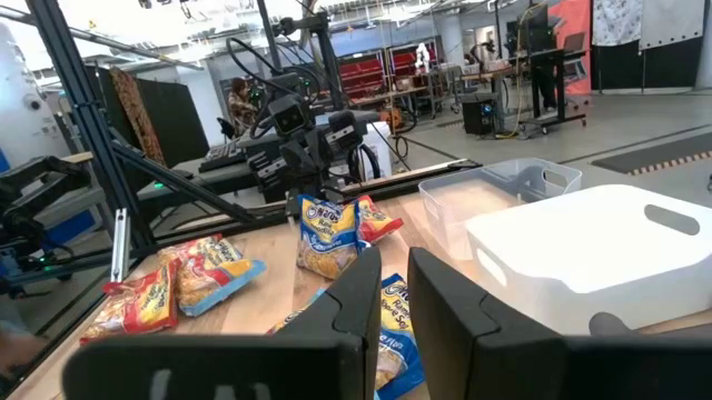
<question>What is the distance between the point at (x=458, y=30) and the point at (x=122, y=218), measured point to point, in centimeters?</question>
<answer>552.9 cm</answer>
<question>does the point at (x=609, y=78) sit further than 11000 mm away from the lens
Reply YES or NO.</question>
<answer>NO</answer>
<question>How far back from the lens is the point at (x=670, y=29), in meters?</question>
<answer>4.194 m</answer>
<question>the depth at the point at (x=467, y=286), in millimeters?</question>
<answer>78 mm</answer>
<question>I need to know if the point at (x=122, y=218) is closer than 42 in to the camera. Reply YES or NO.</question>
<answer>YES</answer>
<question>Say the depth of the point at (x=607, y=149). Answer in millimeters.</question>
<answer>3169 mm</answer>
